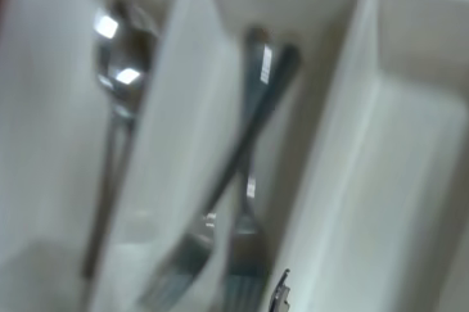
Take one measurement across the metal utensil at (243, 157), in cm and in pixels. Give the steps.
Real size ≈ 19.2 cm
Edge pixels: (155, 310), (300, 59)
Size in the image = √((300 − 155)² + (310 − 59)²) = 290 px
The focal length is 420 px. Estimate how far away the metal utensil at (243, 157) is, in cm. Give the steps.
Distance from the camera = focal length × real size ÷ size in the image = 420 × 19.2 ÷ 290 = 27.8 cm
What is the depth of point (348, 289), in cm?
25.9
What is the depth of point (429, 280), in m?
0.246
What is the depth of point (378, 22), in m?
0.222
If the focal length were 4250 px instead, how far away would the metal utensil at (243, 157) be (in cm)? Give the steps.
Distance from the camera = focal length × real size ÷ size in the image = 4250 × 19.2 ÷ 290 = 281.4 cm
